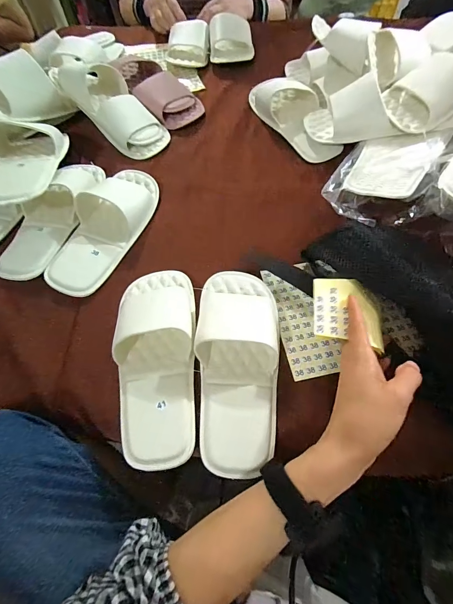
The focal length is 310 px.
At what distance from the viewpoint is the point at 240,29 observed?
68.4 cm

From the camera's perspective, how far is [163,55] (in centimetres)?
72.3

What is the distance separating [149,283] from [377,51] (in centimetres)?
54.2

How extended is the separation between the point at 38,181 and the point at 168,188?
188 mm

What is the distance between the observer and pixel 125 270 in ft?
1.489

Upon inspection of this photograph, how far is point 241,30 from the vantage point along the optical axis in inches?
27.00

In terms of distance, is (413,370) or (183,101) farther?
(183,101)

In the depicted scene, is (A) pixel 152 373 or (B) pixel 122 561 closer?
(B) pixel 122 561

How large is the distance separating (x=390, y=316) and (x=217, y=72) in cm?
63.2

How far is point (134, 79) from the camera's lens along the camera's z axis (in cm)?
63.5

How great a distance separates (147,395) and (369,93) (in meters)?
0.550

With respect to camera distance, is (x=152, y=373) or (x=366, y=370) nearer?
(x=366, y=370)

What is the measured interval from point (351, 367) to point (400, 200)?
0.805ft

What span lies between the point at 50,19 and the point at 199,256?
1.388 meters

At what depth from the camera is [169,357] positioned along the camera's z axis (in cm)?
37.6

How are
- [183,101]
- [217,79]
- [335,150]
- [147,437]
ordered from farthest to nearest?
[217,79]
[183,101]
[335,150]
[147,437]

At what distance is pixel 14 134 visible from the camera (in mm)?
571

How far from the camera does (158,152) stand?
568mm

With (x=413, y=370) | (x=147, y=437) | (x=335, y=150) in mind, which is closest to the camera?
(x=413, y=370)

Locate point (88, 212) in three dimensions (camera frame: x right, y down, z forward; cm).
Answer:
(-21.1, -13.6, 47.1)

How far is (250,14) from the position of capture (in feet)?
2.531

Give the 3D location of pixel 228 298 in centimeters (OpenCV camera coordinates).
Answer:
(0.2, -0.5, 39.5)

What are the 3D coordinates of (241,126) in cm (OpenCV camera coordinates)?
(2.8, -34.3, 60.4)
